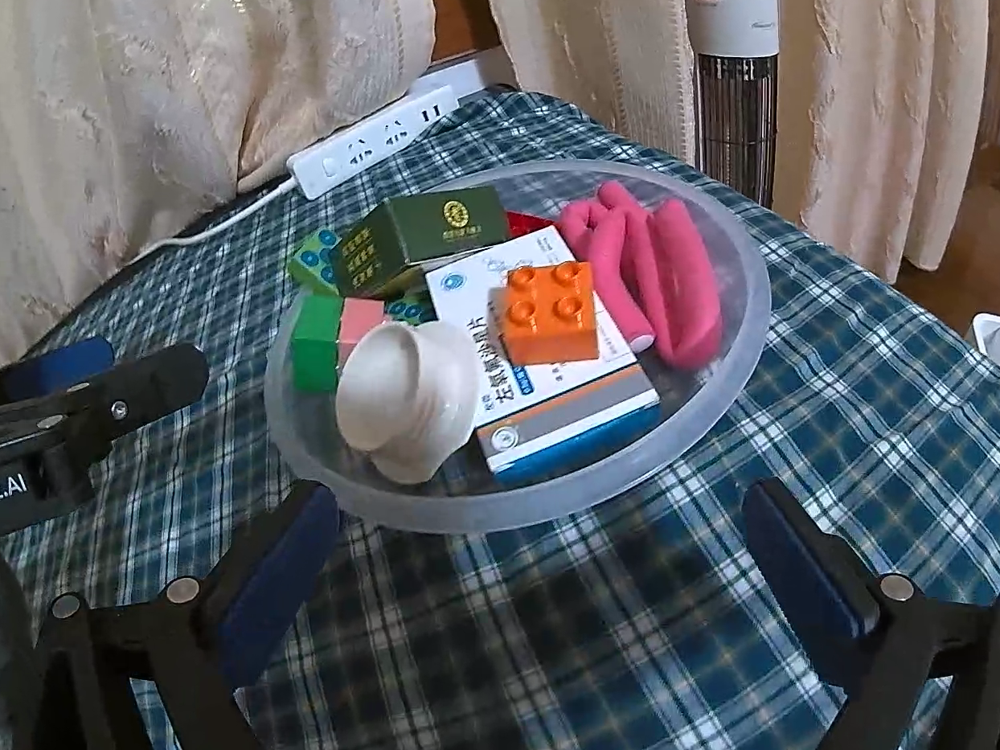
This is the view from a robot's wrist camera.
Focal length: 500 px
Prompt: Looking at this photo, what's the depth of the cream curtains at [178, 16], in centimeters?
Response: Estimated at 29.8 cm.

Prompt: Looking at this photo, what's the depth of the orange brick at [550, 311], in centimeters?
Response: Estimated at 17.3 cm.

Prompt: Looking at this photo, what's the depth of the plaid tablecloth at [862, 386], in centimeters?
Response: Estimated at 16.9 cm.

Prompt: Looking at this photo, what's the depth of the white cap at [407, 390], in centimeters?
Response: Estimated at 16.8 cm.

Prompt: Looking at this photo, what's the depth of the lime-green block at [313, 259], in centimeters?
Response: Estimated at 23.0 cm.

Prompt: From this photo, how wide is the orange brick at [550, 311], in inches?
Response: I'd put it at 1.4 in.

